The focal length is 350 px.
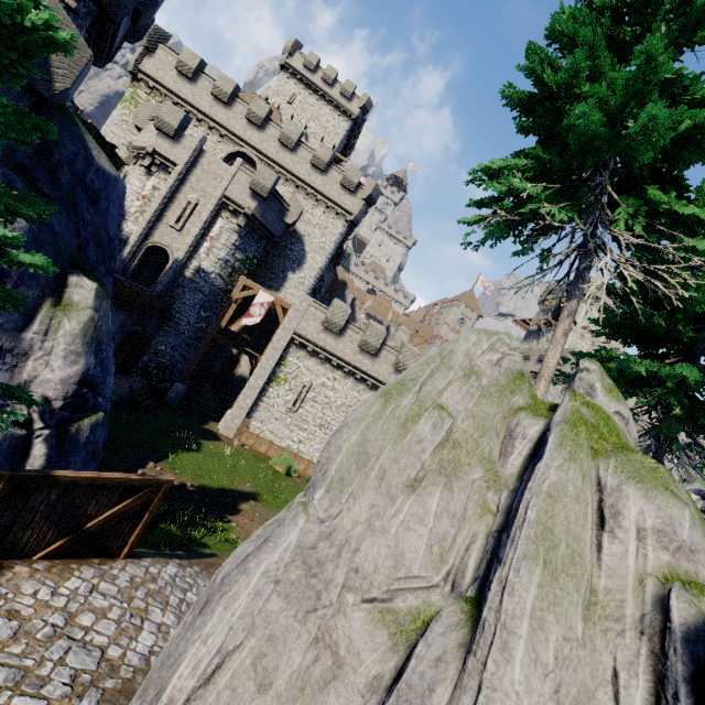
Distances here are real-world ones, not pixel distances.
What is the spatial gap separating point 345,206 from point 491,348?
2818cm

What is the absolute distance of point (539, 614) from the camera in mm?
2311

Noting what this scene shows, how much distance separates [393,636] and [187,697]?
168 centimetres

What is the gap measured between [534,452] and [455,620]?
86.5 inches

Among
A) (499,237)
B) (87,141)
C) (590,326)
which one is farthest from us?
(590,326)

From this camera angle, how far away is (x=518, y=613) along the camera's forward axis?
2.32 m

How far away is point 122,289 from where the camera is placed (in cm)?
1627

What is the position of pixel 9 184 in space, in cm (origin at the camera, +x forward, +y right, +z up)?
(901, -877, 429)

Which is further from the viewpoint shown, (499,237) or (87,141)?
(87,141)

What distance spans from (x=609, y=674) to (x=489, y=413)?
2.87m

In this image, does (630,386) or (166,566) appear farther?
(630,386)

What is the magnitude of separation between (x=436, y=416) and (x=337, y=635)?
244 centimetres

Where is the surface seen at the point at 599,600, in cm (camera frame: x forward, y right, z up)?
(247, 174, -174)

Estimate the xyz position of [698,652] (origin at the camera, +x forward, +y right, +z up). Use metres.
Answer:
(2.01, 1.98, -1.71)

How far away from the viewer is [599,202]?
7191 millimetres

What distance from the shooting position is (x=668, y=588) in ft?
7.87

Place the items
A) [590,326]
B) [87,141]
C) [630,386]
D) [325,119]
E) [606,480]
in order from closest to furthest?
[606,480]
[630,386]
[87,141]
[325,119]
[590,326]

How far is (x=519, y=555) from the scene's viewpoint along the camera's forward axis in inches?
102

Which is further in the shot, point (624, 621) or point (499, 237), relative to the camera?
point (499, 237)

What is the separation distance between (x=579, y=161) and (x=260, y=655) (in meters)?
9.61

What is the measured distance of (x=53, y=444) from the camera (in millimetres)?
9828

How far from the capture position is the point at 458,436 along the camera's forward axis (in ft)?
14.6

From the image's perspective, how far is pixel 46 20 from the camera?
5035 millimetres
